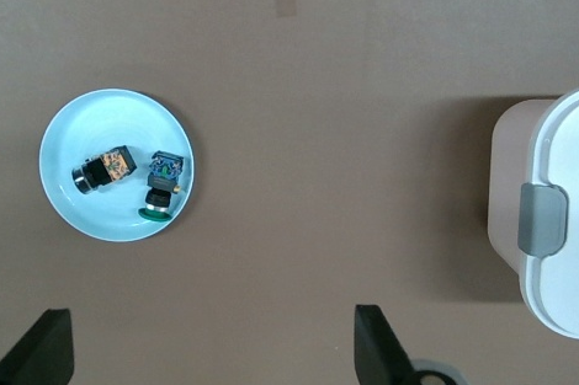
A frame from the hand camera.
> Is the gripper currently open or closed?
The gripper is open.
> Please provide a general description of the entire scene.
A light blue plate holding two small switch-like components rests on a plain brownish surface. On the right is part of a pale container with a white lid and a grey latch. Two dark gripper fingers are visible along the bottom edge.
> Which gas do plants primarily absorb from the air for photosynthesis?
Plants primarily absorb carbon dioxide for photosynthesis.
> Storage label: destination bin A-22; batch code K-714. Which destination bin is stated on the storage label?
Bin A-22.
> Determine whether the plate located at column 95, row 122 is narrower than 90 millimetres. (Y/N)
N
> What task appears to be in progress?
Possibly picking up or sorting small components.
